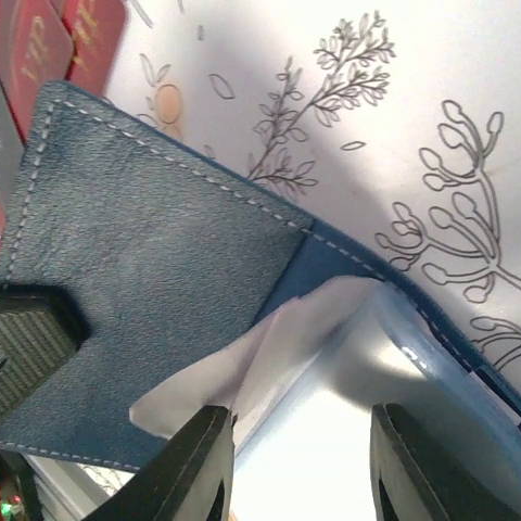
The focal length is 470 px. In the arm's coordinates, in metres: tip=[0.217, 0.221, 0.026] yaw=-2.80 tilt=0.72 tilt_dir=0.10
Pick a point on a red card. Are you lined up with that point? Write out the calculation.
Red card: at (99, 35)
Going straight down, the gripper lands at: (346, 402)
Offset right in the picture ≈ -0.101 m
Offset up in the picture ≈ 0.090 m
Picture right, in the arm's axes = (cos(yaw), sin(yaw)) = (cos(-2.80), sin(-2.80)) = (-0.942, -0.335)
Picture up, in the arm's axes = (-sin(yaw), cos(yaw)) = (0.335, -0.942)
Move = offset right · picture right + offset up · picture up = -0.101 · (-0.942, -0.335) + 0.090 · (0.335, -0.942) = (0.125, -0.051) m
New position = tip + move = (0.217, 0.221) + (0.125, -0.051) = (0.342, 0.170) m
Distance to move = √(0.125² + (-0.051)²) = 0.135 m
Lined up (within 0.02 m)? 0.135 ≥ 0.02, so no
